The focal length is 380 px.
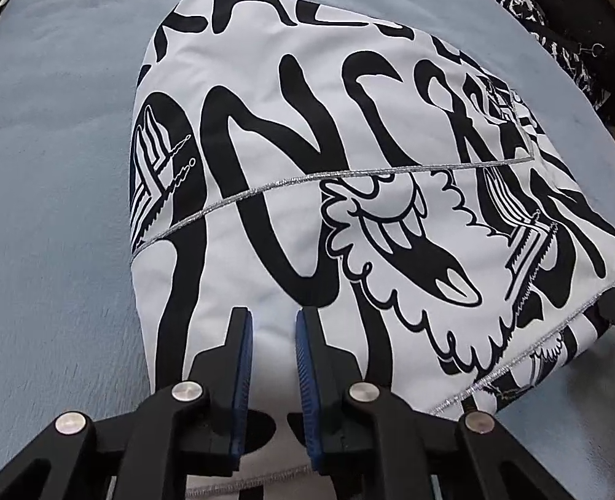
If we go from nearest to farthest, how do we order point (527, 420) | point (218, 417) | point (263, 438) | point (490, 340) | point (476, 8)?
point (218, 417) < point (263, 438) < point (490, 340) < point (527, 420) < point (476, 8)

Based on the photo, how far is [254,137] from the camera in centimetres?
14.7

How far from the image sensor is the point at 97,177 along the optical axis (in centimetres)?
20.9

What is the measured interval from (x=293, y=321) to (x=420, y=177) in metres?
0.089

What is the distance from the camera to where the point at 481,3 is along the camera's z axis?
1.575ft

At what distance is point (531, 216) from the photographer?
18.4cm

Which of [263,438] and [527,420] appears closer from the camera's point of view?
[263,438]

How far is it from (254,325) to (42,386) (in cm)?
12.6

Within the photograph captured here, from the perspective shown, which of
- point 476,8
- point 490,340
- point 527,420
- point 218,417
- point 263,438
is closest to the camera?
point 218,417

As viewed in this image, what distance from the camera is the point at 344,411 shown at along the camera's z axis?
0.079m

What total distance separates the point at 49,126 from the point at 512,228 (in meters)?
0.303

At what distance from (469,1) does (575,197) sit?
1.469ft

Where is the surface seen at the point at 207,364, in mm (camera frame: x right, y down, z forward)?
(-25, 29, 91)

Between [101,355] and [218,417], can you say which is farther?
[101,355]

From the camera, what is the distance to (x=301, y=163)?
5.74 inches

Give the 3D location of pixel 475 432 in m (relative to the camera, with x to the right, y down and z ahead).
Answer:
(0.036, 0.039, 0.068)

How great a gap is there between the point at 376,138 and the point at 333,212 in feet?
0.152

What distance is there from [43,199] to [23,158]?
4.3 centimetres

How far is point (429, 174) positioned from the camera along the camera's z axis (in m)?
0.167

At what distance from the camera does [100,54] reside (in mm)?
248

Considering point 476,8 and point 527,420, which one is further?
point 476,8

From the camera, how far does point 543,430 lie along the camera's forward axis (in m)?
0.187

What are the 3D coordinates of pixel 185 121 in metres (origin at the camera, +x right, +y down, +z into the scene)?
(-0.051, -0.054, 0.148)
